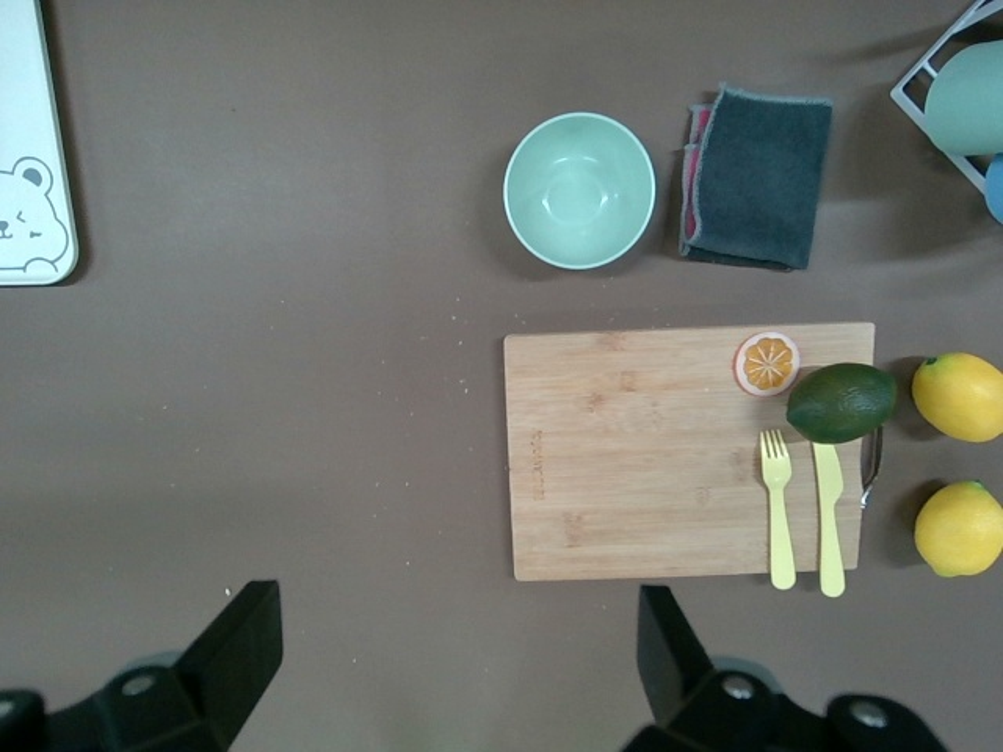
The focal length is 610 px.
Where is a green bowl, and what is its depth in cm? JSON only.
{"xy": [579, 190], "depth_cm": 51.7}
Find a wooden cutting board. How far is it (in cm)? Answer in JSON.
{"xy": [687, 453], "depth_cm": 55.8}
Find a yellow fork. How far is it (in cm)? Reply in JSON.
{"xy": [776, 505], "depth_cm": 56.1}
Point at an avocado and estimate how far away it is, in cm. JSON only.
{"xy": [843, 400], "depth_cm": 48.6}
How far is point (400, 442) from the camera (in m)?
0.579
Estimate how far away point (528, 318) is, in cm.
55.3
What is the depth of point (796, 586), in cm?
59.4
